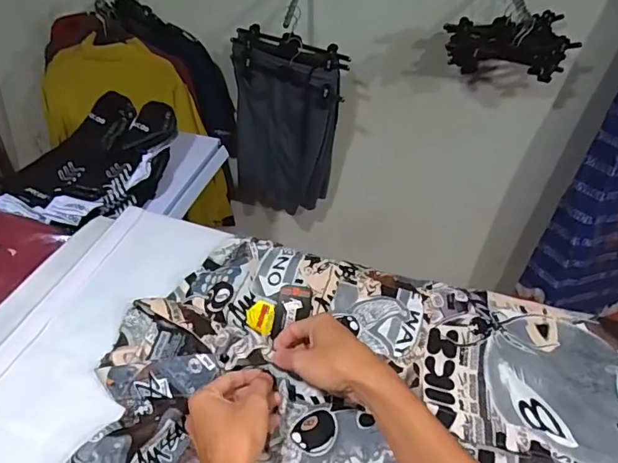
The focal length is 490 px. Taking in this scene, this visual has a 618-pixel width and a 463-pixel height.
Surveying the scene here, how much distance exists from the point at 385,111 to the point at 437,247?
0.504 metres

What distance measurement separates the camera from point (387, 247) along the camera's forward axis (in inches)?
69.41

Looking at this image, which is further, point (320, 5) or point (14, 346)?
point (320, 5)

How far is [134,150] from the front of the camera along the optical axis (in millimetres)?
901

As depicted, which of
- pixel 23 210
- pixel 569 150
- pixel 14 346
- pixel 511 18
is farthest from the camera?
pixel 569 150

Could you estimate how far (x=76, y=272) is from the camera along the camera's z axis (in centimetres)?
65.4

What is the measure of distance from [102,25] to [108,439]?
1.168m

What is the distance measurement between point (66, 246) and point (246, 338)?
325 mm

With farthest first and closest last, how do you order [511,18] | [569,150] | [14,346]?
1. [569,150]
2. [511,18]
3. [14,346]

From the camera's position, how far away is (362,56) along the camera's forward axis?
1526mm

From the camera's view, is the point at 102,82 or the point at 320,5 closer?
the point at 102,82

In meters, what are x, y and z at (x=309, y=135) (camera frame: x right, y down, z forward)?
(0.001, -0.278, 1.401)

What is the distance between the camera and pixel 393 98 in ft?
5.150

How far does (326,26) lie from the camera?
1.471 m

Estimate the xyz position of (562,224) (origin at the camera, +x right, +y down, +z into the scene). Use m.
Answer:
(0.741, -0.021, 1.458)

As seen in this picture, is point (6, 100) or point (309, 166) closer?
point (309, 166)

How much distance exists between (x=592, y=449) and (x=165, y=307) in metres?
0.497

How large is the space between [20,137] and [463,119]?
1552 mm

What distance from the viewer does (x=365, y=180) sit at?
1.708 meters

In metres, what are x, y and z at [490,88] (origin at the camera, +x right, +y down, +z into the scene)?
(0.561, -0.445, 1.532)

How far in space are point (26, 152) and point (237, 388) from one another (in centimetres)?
163.2

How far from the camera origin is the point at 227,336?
583 millimetres

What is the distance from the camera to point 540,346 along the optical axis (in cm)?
60.3
